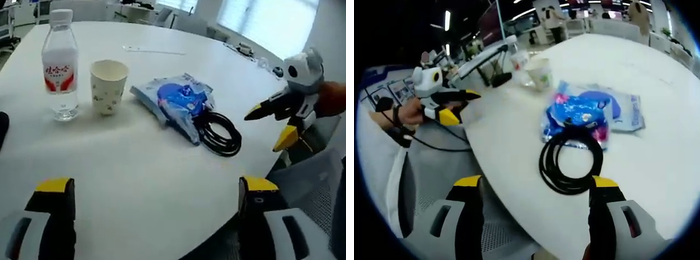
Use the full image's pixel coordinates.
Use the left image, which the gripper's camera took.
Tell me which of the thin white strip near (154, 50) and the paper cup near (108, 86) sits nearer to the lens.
The paper cup.
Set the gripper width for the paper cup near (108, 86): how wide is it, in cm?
5.4 centimeters.
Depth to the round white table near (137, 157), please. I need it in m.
0.222 meters.
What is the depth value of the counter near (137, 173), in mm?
202 millimeters.
